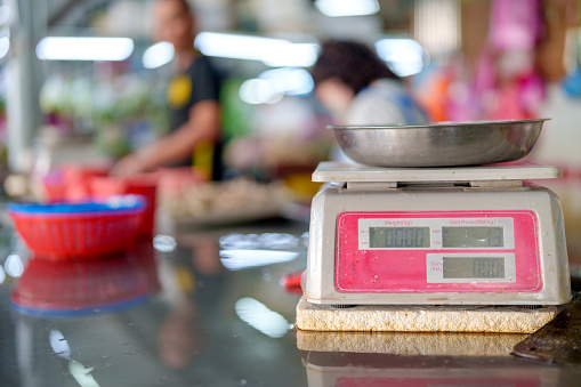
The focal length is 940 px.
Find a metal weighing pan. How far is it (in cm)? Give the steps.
Pixel: (440, 142)
Edges: (341, 146), (538, 137)
Apparent size = √((538 - 341)² + (146 - 137)²) = 197 px
Real size ≈ 26.3 cm
Distance = focal length · real size / apparent size = 940 · 26.3 / 197 = 125.5 cm
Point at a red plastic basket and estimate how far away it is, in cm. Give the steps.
Pixel: (78, 232)
Edges: (19, 233), (138, 230)
Apparent size = √((138 - 19)² + (233 - 230)²) = 119 px
Real size ≈ 23.4 cm
Distance = focal length · real size / apparent size = 940 · 23.4 / 119 = 184.8 cm
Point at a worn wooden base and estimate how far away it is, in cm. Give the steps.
Pixel: (422, 319)
Edges: (297, 316), (550, 319)
Apparent size = √((550 - 297)² + (319 - 316)²) = 253 px
Real size ≈ 34.0 cm
Distance = focal length · real size / apparent size = 940 · 34.0 / 253 = 126.3 cm
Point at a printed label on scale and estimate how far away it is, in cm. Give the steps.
Pixel: (438, 251)
Edges: (336, 251), (537, 251)
Apparent size = 537 - 336 = 201 px
Real size ≈ 26.9 cm
Distance = focal length · real size / apparent size = 940 · 26.9 / 201 = 125.8 cm
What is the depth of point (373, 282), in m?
1.258
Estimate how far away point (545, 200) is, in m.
1.240
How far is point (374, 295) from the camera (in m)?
1.255
